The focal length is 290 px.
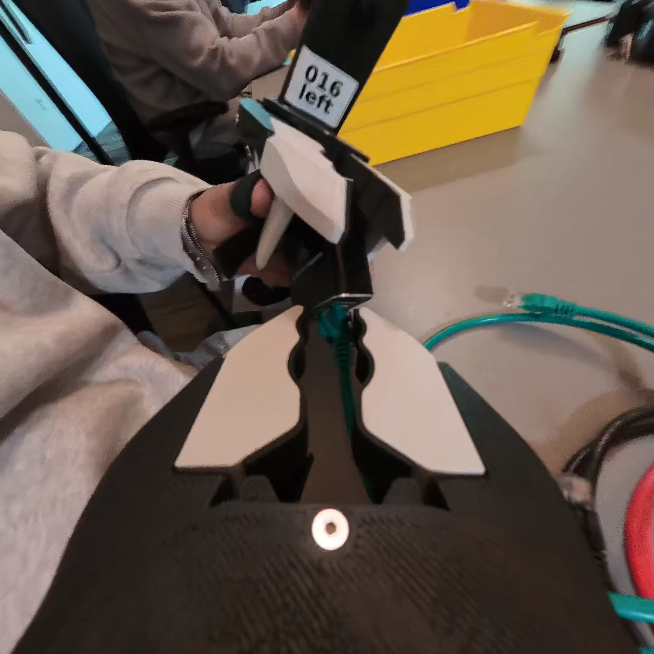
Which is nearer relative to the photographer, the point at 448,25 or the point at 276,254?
the point at 276,254

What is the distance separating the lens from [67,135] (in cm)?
307.8

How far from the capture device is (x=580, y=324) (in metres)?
0.187

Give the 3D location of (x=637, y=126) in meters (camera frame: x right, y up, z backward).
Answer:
(0.356, 0.230, -0.329)

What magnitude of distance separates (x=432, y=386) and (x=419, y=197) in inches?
11.99

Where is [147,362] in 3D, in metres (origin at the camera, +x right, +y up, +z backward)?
(-0.146, -0.029, -0.243)

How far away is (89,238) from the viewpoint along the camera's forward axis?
10.90 inches

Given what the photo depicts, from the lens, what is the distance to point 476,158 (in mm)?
355

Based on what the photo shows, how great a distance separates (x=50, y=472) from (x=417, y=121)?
45.8 centimetres

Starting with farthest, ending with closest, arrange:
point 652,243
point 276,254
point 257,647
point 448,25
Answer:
point 448,25
point 652,243
point 276,254
point 257,647

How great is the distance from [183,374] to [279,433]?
19.7cm

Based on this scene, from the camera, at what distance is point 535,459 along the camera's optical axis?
2.60 inches

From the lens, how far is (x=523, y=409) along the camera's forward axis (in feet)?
0.582

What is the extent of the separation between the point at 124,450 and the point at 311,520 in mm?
47

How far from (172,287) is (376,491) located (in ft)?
5.267

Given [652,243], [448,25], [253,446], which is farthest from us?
[448,25]

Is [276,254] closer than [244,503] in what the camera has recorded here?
No

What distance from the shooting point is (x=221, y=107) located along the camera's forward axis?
2.730 ft

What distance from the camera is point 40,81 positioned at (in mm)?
593

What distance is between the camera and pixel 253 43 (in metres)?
0.743

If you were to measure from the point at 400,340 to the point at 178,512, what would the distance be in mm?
80

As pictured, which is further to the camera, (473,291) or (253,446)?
(473,291)

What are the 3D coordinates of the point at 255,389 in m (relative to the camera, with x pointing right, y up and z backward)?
(-0.020, -0.018, -0.084)
